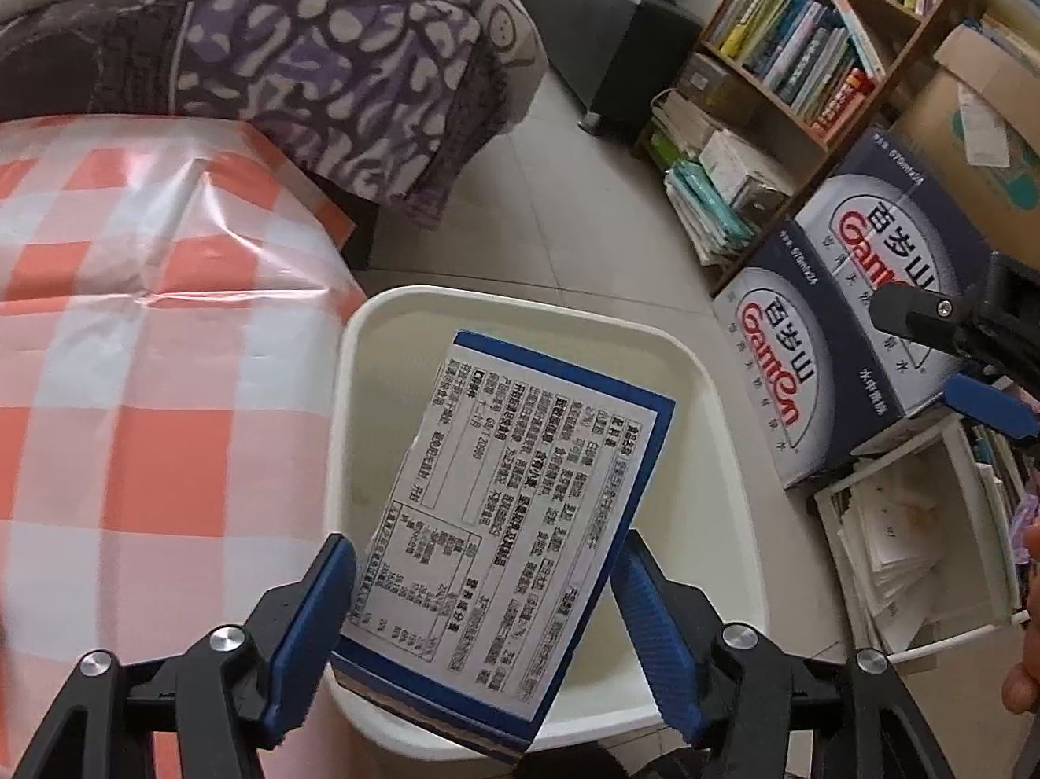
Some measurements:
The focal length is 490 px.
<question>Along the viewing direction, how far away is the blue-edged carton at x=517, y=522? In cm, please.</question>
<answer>10.3 cm</answer>
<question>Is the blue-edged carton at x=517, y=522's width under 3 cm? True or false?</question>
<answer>false</answer>
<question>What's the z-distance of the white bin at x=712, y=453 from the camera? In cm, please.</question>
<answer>27.3 cm</answer>
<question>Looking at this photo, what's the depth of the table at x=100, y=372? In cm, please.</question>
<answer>17.5 cm</answer>
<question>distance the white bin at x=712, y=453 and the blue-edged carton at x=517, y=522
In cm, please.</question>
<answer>21.6 cm</answer>
